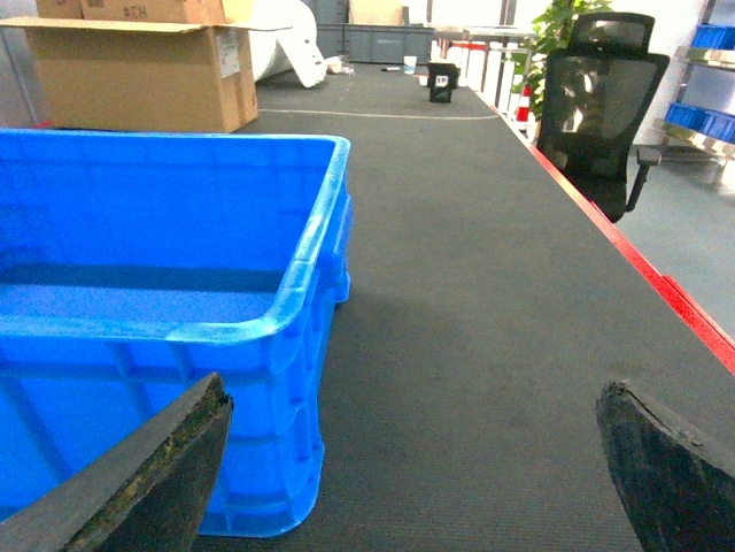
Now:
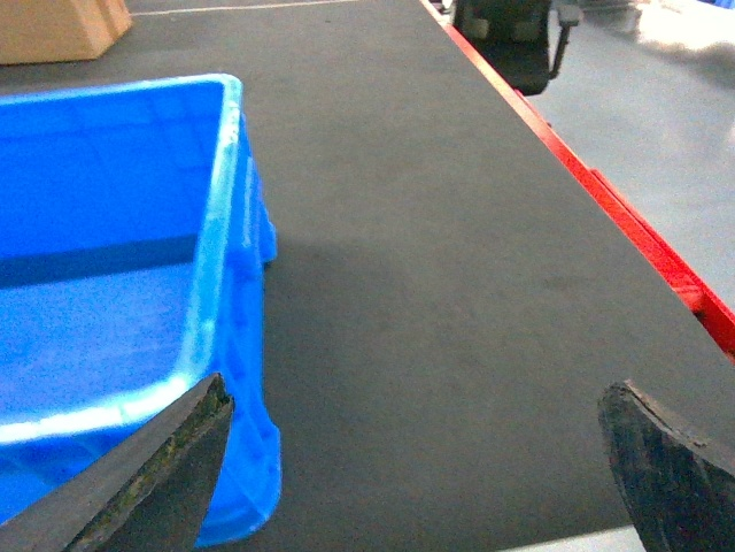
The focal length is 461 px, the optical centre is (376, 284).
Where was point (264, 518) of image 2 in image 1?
[295, 524]
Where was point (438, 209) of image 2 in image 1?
[504, 287]
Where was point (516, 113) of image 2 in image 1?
[590, 220]
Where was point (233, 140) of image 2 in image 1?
[339, 177]
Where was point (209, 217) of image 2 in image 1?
[310, 226]
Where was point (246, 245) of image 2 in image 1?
[335, 254]
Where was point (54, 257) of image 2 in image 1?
[156, 270]
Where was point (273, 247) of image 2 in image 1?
[346, 292]
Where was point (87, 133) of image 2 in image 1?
[216, 168]
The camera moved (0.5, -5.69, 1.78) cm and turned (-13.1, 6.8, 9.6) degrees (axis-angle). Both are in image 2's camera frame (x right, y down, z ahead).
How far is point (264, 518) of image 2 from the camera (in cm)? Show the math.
Same point in image 1: (295, 524)
Lens distortion: small
With the camera's turn undone = (295, 524) rotated by (13.1, -6.8, -9.6) degrees = (278, 420)
Disparity in y = 420 - 518 = -98 px
Pixels from centre = 420 - 284 = 136 px
Depth = (focal length * move down - pixels from centre * move ahead) / disparity = (461 * (-5.69) - 136 * 1.78) / (-98) = (-2623.09 - 242.08) / (-98) = -2865.17 / (-98) = 29.2 cm
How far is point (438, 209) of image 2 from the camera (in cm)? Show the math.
Same point in image 1: (504, 287)
Lens distortion: small
With the camera's turn undone = (504, 287) rotated by (13.1, -6.8, -9.6) degrees = (439, 164)
Disparity in y = 164 - 209 = -45 px
Pixels from centre = 164 - 284 = -120 px
Depth = (focal length * move down - pixels from centre * move ahead) / disparity = (461 * (-5.69) - (-120) * 1.78) / (-45) = (-2623.09 - (-213.6)) / (-45) = -2409.49 / (-45) = 53.5 cm
